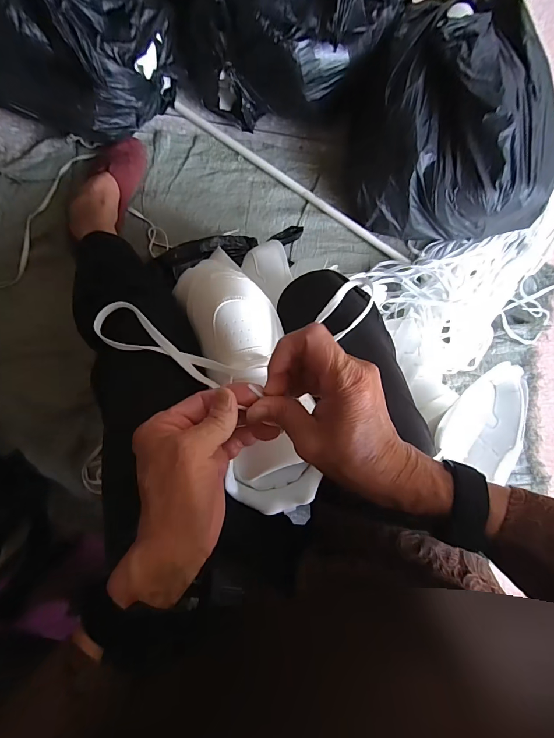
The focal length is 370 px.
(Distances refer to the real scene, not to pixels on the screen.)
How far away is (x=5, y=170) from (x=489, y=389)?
1.02m

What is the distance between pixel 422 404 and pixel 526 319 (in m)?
0.43

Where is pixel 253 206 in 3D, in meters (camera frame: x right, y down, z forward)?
(-0.049, -0.347, 0.812)

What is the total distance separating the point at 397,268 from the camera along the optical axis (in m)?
0.81

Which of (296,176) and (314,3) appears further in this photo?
(296,176)

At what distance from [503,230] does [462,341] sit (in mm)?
242

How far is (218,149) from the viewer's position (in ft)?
2.66

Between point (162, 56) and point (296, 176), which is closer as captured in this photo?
point (162, 56)

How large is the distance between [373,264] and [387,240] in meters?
0.07

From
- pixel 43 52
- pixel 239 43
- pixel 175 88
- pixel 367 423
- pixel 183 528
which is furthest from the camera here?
pixel 175 88

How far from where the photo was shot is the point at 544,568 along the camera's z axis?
0.773ft

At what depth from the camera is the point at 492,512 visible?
0.25m

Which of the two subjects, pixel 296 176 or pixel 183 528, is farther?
pixel 296 176

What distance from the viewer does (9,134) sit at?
79.0 cm

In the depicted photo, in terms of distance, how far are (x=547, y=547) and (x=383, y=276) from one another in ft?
2.16

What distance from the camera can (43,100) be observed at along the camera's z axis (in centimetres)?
65.6

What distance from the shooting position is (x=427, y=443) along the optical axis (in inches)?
16.34

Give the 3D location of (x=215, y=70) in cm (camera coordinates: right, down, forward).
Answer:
(-11.4, -56.2, 72.6)

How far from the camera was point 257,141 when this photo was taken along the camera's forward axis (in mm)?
822

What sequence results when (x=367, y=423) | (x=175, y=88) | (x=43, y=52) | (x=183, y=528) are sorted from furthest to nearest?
(x=175, y=88) > (x=43, y=52) > (x=367, y=423) > (x=183, y=528)

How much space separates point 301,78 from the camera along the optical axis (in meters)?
0.68

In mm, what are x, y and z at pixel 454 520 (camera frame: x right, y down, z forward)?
(123, 105, 251)

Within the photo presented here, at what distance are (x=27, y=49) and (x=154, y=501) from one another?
72.4 cm
